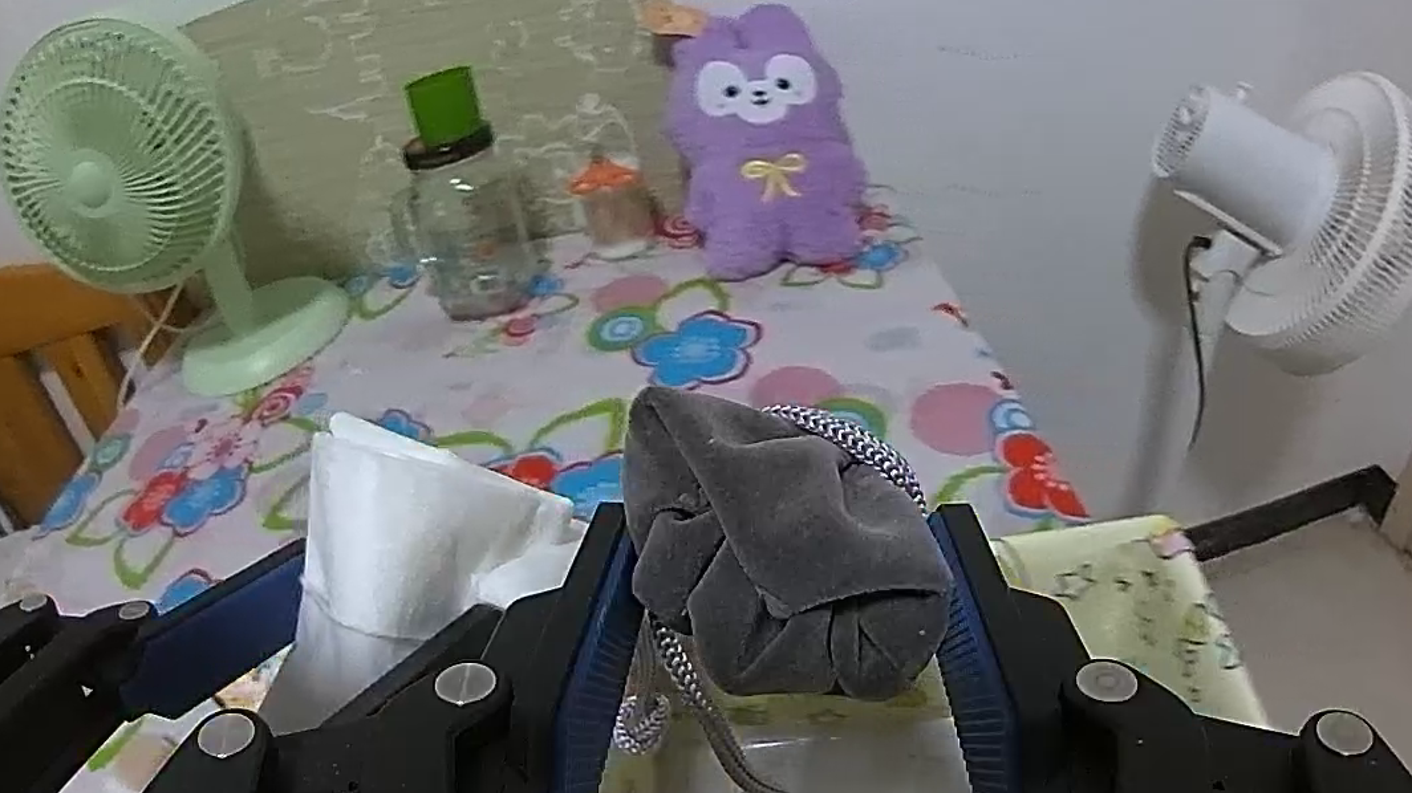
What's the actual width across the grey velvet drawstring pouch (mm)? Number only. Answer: 41
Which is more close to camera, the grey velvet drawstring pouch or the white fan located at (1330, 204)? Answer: grey velvet drawstring pouch
